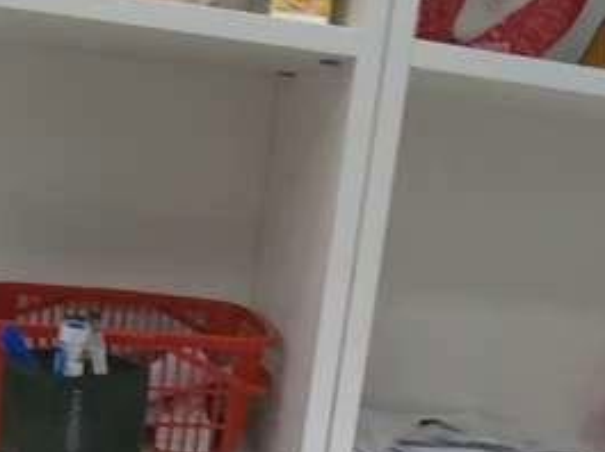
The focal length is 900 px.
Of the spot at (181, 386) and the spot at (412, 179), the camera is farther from the spot at (412, 179).
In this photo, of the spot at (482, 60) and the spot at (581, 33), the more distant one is the spot at (581, 33).
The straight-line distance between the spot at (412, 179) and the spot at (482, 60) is 10.0 in.
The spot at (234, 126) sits 33.1 in from the camera.
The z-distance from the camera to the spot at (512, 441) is 31.6 in.
